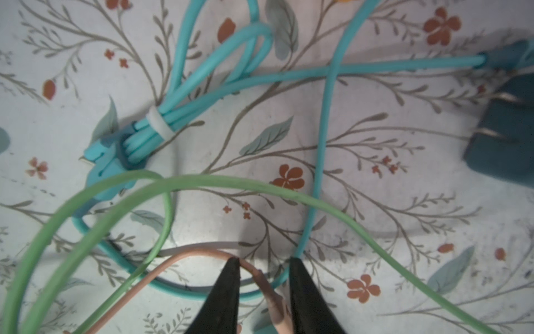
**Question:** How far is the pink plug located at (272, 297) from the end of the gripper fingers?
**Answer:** 1.4 centimeters

